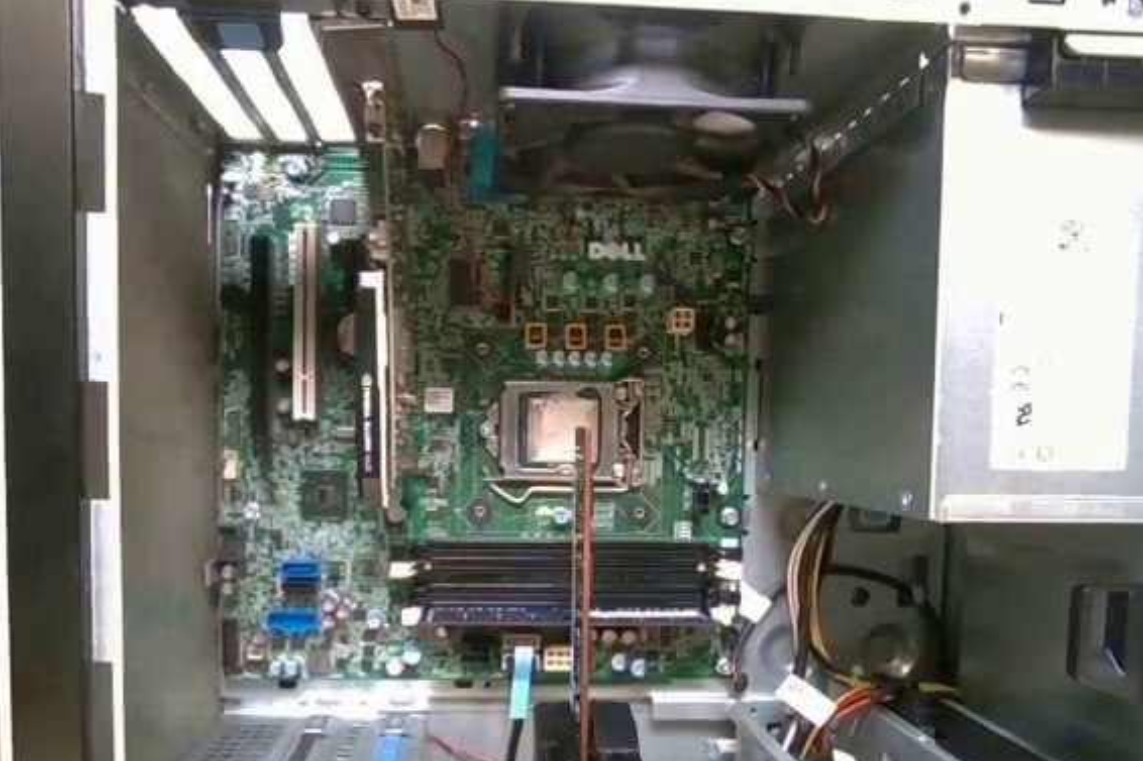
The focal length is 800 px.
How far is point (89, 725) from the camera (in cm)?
22.1
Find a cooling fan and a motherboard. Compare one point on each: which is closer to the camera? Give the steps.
Cooling fan: at (620, 103), depth: about 22.7 cm
Motherboard: at (423, 342), depth: about 36.9 cm
Compare the depths: 22.7 < 36.9
Closer: cooling fan
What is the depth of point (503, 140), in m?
0.259
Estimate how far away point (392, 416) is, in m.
0.300
